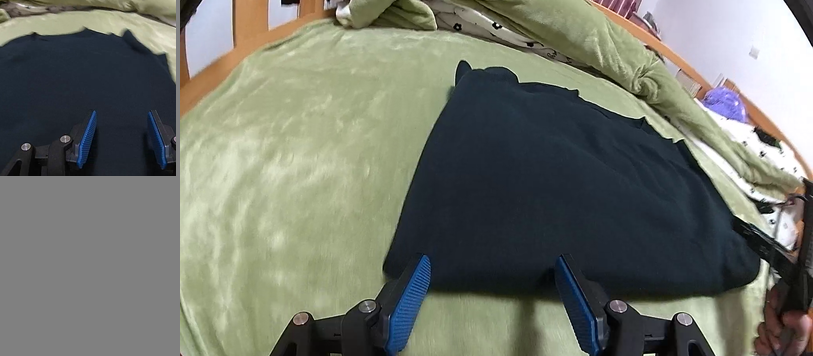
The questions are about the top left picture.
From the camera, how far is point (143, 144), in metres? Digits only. 0.121
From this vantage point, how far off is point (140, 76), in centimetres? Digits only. 20.5
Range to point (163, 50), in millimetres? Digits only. 300
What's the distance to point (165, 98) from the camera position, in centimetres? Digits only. 16.4
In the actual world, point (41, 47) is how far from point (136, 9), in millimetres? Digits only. 487
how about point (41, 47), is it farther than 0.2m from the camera Yep
